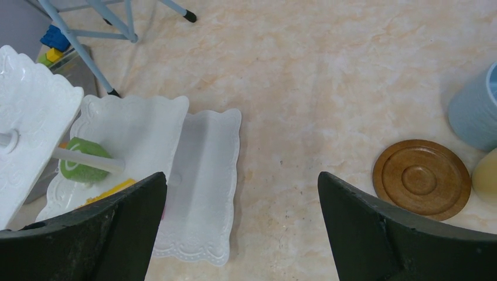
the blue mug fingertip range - 12.4 inches
